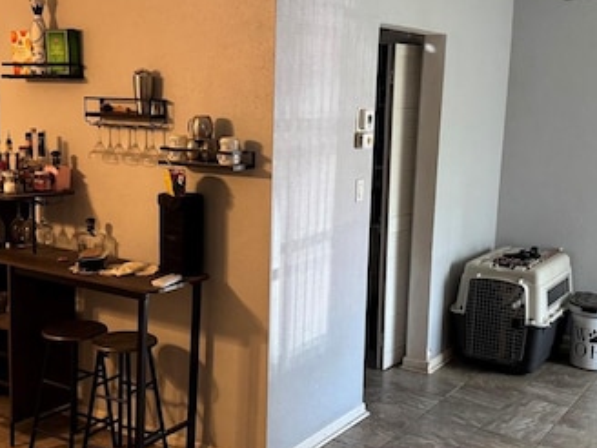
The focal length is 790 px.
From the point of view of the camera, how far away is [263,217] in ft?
10.9

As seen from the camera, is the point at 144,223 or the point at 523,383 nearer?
the point at 144,223

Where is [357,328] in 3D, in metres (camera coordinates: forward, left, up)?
(4.07, -0.30, -0.54)

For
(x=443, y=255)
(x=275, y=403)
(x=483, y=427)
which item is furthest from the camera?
(x=443, y=255)

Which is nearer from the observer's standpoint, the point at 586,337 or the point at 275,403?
the point at 275,403

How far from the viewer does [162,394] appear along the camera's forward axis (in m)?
3.70

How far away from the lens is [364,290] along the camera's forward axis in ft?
13.5

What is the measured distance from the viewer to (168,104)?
3.48 m

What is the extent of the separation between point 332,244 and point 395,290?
124 cm

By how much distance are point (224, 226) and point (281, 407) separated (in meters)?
0.85

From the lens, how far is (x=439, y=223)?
15.9 feet

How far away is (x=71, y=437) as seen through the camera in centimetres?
348

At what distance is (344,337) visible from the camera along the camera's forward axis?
3.96 metres

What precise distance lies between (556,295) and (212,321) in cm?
257

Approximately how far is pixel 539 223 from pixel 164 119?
3.09 metres

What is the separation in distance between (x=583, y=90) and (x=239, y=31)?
2.93 m

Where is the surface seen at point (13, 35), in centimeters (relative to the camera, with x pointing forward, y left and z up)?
(390, 142, 94)

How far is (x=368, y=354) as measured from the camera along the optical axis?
4977 millimetres

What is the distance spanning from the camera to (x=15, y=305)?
3.70 m

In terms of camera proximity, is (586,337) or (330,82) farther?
(586,337)

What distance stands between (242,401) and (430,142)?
2031mm

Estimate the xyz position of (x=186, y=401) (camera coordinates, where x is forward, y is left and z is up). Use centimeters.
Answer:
(363, 52, -82)

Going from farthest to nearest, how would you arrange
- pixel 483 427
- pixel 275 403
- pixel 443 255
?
pixel 443 255
pixel 483 427
pixel 275 403
